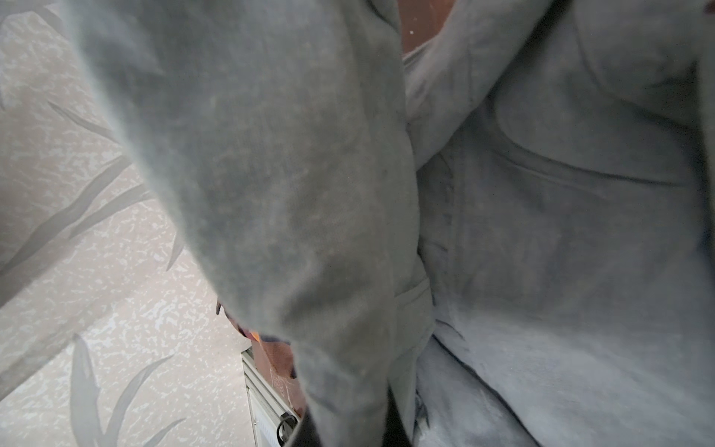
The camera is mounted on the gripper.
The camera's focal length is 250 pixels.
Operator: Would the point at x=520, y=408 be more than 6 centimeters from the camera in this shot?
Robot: Yes.
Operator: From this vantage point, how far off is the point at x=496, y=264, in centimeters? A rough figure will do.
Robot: 13 centimeters.
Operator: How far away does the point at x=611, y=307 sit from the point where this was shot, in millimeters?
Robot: 95 millimeters.
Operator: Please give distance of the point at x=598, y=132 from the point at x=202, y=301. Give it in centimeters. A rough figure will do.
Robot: 64 centimeters.
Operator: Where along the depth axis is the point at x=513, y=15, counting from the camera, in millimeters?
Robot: 90 millimeters.
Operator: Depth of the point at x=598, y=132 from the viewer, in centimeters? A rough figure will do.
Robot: 9 centimeters.
